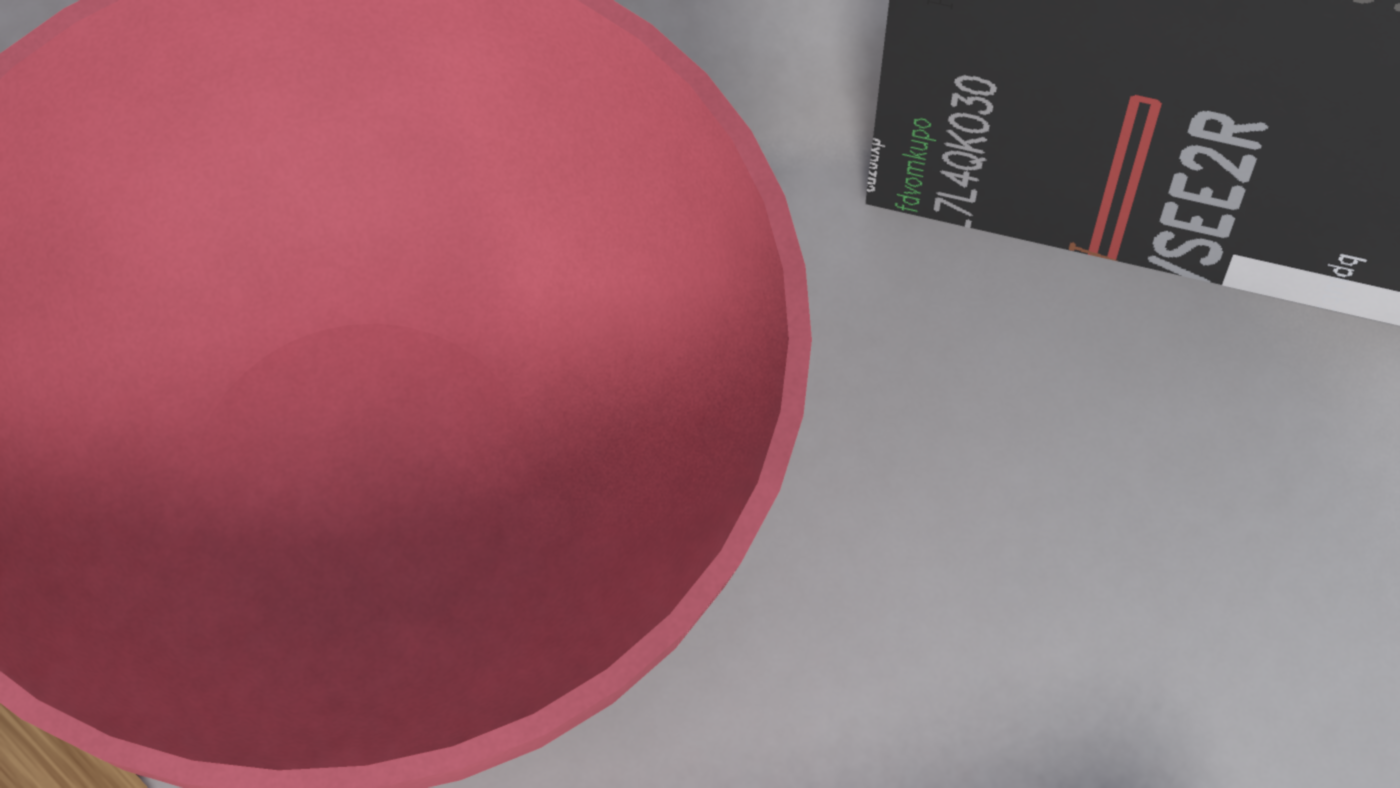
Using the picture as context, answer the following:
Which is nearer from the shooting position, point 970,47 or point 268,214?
point 970,47

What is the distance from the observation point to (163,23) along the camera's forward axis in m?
0.376

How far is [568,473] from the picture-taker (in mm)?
387

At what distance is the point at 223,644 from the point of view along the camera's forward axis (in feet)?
1.227

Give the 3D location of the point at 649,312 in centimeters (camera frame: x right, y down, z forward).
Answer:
(-0.7, -1.2, 38.5)

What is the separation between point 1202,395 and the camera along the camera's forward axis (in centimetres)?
39.8

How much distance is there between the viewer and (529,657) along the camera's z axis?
368 millimetres

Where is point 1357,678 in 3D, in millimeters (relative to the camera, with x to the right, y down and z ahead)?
(93, 40, 378)

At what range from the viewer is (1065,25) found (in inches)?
14.08

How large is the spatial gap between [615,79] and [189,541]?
0.090 meters

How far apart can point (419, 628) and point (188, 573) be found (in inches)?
1.35

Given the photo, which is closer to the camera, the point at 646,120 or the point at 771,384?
the point at 771,384

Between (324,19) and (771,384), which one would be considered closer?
(771,384)

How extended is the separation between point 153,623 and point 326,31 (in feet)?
0.290

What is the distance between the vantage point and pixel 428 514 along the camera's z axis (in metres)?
0.384

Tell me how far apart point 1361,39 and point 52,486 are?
0.621 feet

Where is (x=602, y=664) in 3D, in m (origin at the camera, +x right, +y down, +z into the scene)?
(-0.013, 0.036, 0.351)

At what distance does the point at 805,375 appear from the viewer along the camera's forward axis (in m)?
0.344

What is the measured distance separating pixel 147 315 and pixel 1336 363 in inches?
6.99

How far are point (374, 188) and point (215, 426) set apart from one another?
0.043 m

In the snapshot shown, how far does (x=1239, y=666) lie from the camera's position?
379 millimetres
